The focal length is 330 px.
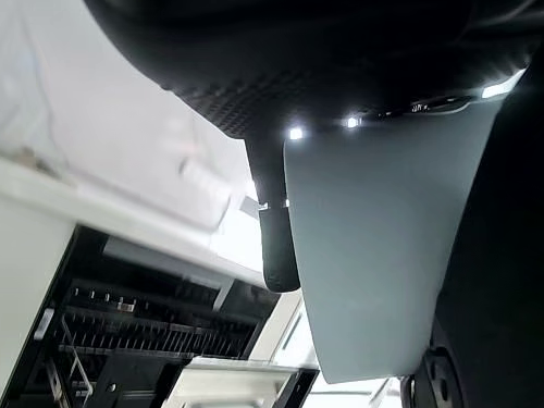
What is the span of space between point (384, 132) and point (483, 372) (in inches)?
2.00

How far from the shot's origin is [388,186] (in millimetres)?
74

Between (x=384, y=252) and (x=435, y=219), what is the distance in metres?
0.014

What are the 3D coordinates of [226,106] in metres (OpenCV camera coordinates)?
(-0.009, -0.020, 0.070)

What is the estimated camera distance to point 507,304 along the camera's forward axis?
5.8 cm

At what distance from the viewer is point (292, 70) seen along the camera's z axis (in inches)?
2.25

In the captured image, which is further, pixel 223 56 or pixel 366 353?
pixel 366 353

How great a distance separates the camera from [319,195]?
0.257 ft

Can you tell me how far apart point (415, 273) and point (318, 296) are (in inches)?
0.94

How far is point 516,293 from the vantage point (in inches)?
2.26

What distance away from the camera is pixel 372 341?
8.2cm

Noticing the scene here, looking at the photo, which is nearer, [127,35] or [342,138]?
[127,35]

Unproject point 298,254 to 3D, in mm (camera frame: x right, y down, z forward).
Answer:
(7, 12, 79)

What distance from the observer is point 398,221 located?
0.073 m

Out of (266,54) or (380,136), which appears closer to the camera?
(266,54)

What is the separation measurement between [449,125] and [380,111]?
0.018 meters

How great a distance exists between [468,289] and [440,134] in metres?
0.034

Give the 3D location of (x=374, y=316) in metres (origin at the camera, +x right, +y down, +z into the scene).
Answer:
(0.025, 0.027, 0.079)

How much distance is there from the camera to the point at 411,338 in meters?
0.080

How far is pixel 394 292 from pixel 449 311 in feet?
0.039

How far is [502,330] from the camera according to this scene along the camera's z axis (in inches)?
2.33
